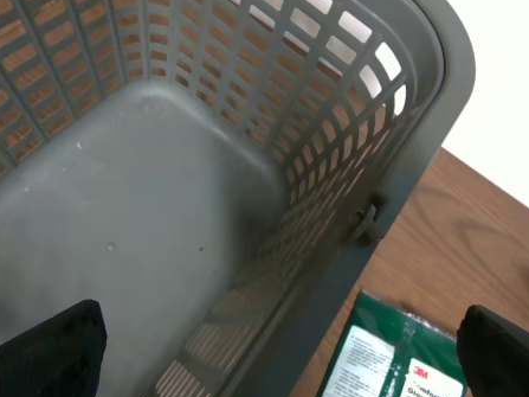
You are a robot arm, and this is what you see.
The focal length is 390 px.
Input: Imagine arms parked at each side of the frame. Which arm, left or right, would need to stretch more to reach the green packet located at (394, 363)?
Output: left
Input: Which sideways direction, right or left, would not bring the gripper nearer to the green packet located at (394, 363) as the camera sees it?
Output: left
